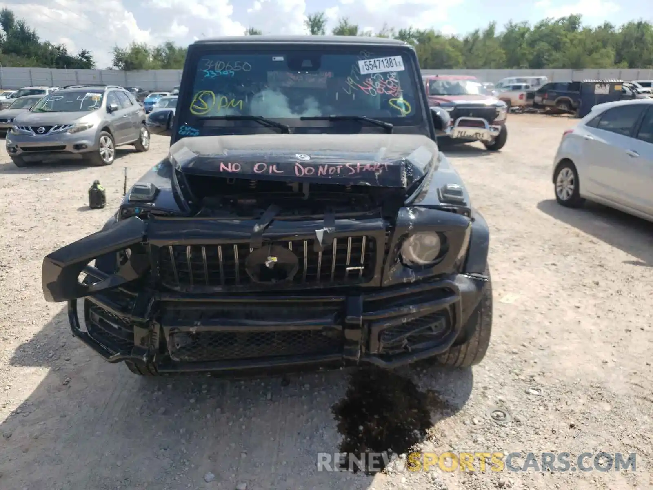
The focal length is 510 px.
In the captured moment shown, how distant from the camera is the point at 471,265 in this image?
2.51m

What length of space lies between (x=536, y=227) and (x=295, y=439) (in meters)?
4.65

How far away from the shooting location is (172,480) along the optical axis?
2.35m

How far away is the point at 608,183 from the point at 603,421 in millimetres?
4383

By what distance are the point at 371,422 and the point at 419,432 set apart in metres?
0.25

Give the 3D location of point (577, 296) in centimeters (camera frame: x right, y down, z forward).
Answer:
(208, 43, 427)

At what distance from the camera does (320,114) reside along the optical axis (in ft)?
11.4

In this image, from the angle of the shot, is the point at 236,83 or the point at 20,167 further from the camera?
the point at 20,167

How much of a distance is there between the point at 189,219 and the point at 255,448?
3.90 feet

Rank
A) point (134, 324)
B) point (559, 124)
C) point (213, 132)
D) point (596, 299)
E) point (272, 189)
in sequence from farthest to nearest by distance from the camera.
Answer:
1. point (559, 124)
2. point (596, 299)
3. point (213, 132)
4. point (272, 189)
5. point (134, 324)

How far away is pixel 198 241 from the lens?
220cm

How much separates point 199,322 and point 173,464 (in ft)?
2.49

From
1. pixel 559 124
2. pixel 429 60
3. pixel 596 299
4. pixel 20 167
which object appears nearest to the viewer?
pixel 596 299

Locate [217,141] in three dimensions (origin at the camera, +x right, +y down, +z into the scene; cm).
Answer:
(-62, -59, 292)

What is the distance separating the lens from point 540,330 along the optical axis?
12.2 feet

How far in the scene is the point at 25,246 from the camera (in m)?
5.47

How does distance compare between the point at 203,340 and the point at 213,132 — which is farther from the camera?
the point at 213,132

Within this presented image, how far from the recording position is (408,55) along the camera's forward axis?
3707 mm

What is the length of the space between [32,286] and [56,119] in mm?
7087

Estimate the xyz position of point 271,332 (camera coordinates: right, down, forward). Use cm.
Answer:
(-25, 39, 233)

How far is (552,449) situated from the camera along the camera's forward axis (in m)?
2.55

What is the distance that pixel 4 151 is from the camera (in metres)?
12.9

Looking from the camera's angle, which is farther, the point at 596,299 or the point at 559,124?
the point at 559,124
